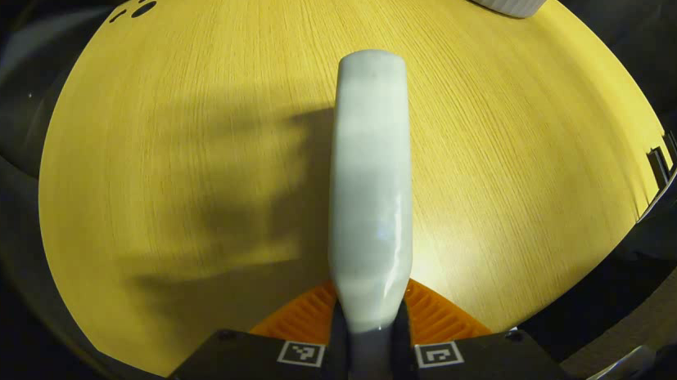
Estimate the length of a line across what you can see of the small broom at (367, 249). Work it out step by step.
Actual size ≈ 3.0 cm
Edge pixels: (329, 249), (412, 249)
Apparent size = 412 - 329 = 83 px
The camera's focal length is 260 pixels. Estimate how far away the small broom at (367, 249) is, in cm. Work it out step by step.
Distance from the camera = focal length · actual size / apparent size = 260 · 3.0 / 83 = 9.4 cm
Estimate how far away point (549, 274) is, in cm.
17.0
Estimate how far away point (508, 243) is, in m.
0.175
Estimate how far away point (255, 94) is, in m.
0.186
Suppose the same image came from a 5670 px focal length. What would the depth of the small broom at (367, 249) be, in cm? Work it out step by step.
Distance from the camera = focal length · actual size / apparent size = 5670 · 3.0 / 83 = 204.9 cm
